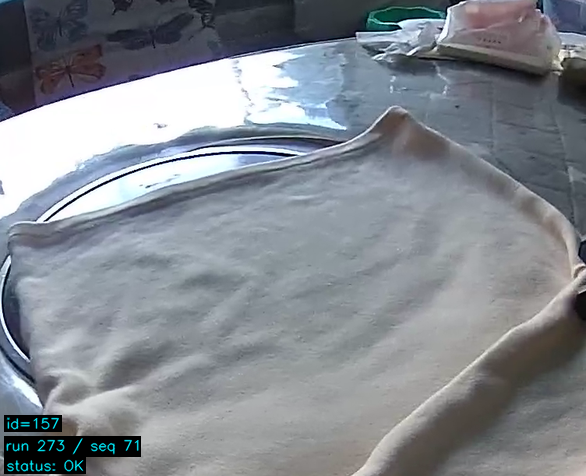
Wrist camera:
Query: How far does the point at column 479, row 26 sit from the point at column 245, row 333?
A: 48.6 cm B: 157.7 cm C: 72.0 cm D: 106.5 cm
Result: A: 48.6 cm
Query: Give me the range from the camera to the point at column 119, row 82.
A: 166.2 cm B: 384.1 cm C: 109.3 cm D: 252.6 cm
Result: A: 166.2 cm
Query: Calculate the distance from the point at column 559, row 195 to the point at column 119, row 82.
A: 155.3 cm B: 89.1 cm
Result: A: 155.3 cm
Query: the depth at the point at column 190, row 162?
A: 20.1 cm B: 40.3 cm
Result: B: 40.3 cm
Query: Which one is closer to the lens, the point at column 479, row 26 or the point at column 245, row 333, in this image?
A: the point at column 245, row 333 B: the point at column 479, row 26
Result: A: the point at column 245, row 333
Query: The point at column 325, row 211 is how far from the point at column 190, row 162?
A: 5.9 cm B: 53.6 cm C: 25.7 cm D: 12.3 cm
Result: D: 12.3 cm
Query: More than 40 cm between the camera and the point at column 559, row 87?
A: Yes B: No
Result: A: Yes
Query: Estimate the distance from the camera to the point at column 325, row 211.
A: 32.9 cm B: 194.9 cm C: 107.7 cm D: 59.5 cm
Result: A: 32.9 cm
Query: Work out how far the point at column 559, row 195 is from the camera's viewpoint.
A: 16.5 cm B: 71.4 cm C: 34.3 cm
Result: C: 34.3 cm
